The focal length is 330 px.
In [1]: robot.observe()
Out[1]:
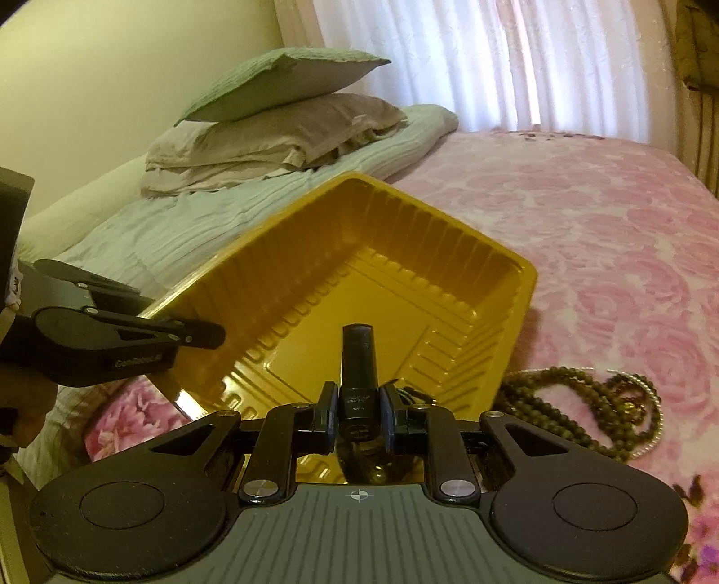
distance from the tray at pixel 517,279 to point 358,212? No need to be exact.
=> approx 167 mm
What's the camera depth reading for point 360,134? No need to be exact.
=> Depth: 752 mm.
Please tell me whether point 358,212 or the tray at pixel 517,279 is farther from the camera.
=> Point 358,212 is further.
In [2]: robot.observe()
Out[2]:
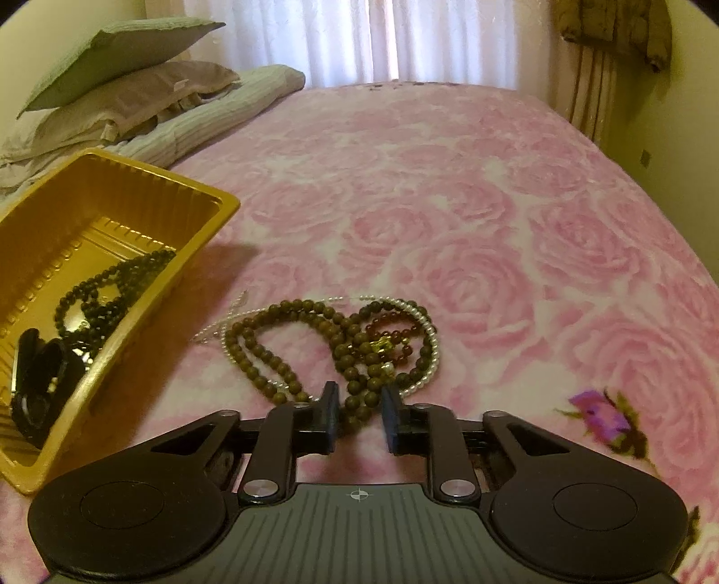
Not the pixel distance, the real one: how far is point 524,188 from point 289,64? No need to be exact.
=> About 1786 mm.
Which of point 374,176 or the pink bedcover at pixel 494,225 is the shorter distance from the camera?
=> The pink bedcover at pixel 494,225 is nearer.
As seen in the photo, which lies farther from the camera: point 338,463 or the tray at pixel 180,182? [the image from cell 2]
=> It's the tray at pixel 180,182.
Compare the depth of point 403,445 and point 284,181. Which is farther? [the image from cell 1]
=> Point 284,181 lies farther out.
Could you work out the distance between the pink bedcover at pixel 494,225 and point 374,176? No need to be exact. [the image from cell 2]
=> approx 175 mm
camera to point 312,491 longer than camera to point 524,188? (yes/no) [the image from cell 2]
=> no
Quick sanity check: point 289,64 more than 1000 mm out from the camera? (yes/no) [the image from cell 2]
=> yes
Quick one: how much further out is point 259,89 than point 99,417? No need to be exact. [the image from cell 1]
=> Approximately 279 mm.
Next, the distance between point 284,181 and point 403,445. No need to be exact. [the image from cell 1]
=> Roughly 547 mm.
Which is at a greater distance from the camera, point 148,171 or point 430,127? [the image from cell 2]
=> Point 430,127, I'd say.
